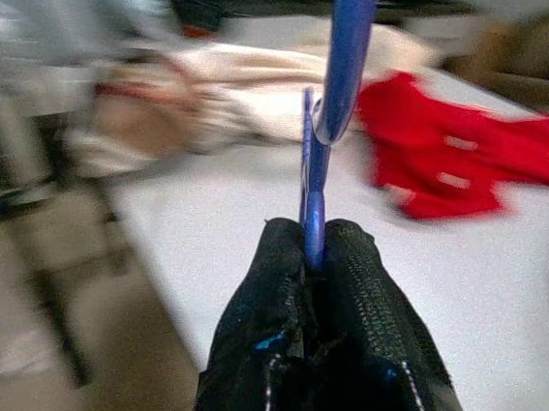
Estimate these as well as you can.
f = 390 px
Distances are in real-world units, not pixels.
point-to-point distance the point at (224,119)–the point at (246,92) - 0.061m
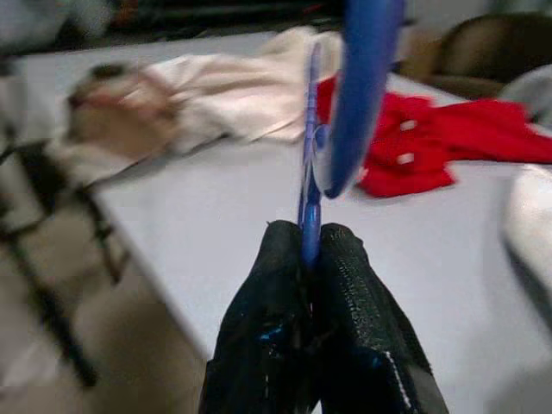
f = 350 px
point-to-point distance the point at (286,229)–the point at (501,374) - 0.235m
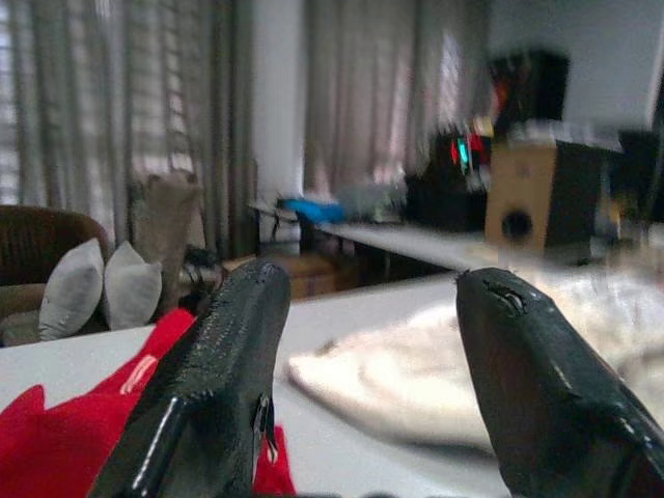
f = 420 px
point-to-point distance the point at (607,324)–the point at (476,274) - 0.441m
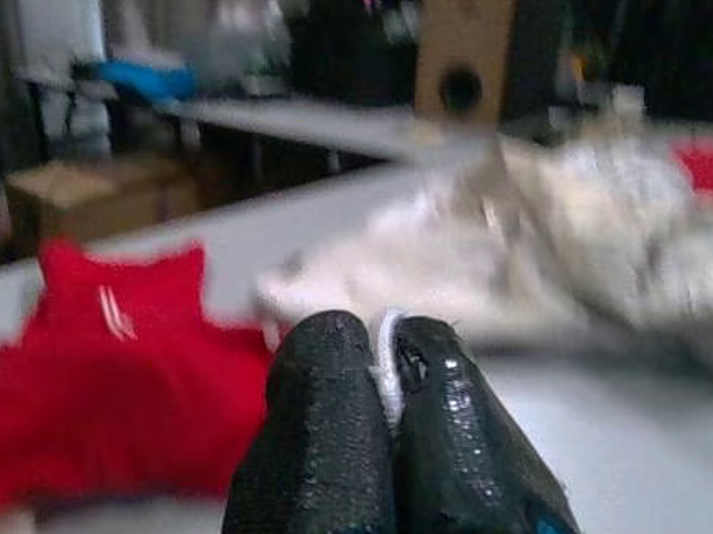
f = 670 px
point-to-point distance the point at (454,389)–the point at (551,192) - 0.601m
